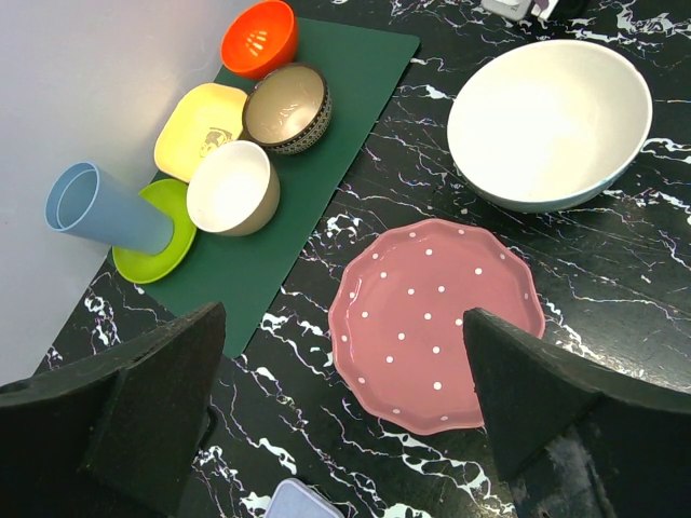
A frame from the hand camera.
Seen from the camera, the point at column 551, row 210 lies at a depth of 0.355m.
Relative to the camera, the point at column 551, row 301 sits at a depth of 0.370m.
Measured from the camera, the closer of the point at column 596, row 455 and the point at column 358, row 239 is the point at column 596, row 455.
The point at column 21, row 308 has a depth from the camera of 0.555m.
